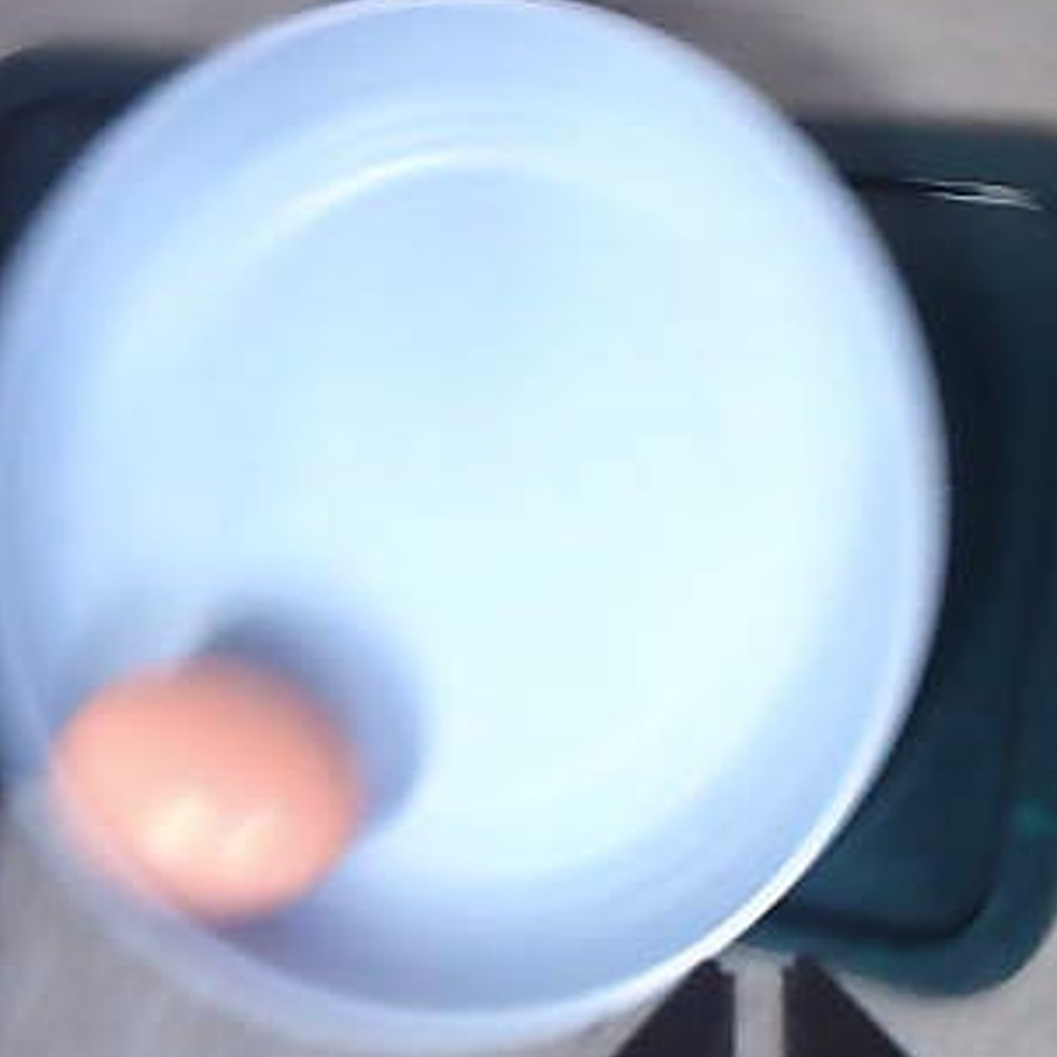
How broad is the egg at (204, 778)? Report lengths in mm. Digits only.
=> 53
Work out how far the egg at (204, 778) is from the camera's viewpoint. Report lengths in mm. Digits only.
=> 294
